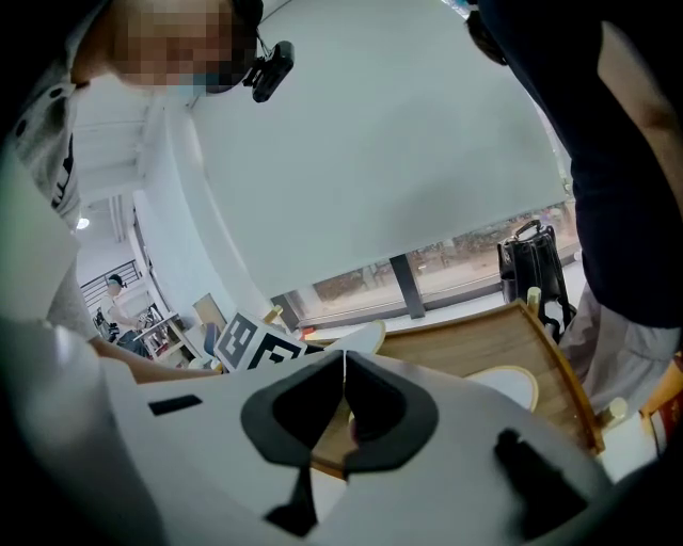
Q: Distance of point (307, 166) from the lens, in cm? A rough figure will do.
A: 62 centimetres.
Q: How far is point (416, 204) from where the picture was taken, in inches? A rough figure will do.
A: 22 inches.
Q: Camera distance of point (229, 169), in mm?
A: 751 millimetres.
